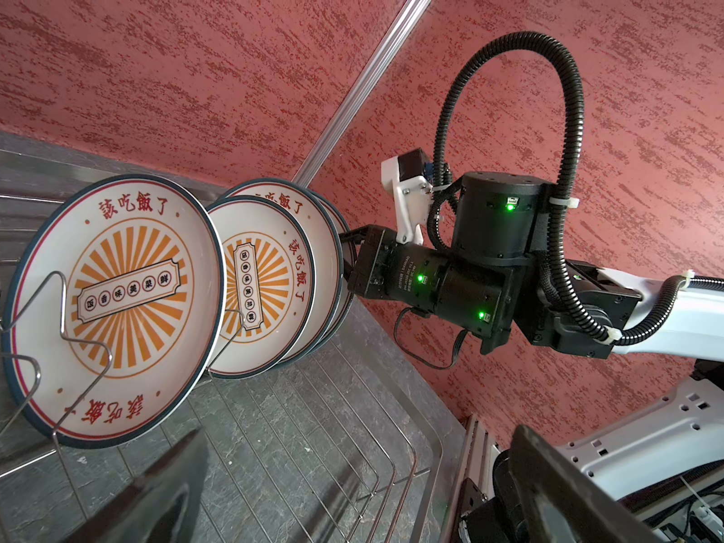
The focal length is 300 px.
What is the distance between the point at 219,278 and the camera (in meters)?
0.206

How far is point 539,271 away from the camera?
23.9cm

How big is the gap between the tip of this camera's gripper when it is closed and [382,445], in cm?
39.8

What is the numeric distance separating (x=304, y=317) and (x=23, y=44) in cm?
47.1

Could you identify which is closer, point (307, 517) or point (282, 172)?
point (307, 517)

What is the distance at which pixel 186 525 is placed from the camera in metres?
0.083

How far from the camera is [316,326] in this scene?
308 mm

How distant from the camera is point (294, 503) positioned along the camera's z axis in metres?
0.305

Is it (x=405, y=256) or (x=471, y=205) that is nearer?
(x=471, y=205)

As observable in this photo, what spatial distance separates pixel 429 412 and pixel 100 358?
1.748 ft

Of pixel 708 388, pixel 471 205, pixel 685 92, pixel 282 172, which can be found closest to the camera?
pixel 471 205

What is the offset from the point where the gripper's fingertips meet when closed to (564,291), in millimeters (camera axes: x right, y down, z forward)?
(148, -37, 128)

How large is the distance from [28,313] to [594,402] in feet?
2.783

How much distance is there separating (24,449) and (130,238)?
0.151m

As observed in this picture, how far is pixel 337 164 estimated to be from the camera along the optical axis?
33.72 inches

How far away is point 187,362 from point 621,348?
0.330m

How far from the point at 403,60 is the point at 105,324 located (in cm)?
81.4

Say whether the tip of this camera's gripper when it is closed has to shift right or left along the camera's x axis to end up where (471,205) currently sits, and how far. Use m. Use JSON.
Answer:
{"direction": "right", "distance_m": 0.083}

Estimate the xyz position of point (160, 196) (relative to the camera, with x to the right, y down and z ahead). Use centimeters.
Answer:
(-15.3, -5.3, 23.0)

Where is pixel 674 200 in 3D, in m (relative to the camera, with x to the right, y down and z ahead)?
(0.568, -0.121, 0.558)

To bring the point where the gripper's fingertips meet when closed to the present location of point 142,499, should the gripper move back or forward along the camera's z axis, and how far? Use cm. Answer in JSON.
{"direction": "back", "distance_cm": 2.7}

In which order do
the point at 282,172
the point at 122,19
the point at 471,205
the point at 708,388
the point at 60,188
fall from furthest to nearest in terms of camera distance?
the point at 282,172 → the point at 122,19 → the point at 60,188 → the point at 708,388 → the point at 471,205

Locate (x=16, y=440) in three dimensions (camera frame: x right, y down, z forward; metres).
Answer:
(-0.239, 0.109, 0.209)

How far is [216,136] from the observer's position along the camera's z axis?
625mm

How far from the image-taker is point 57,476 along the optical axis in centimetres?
21.0

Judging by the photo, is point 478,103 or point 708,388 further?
point 478,103

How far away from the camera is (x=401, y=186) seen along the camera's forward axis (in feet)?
1.007
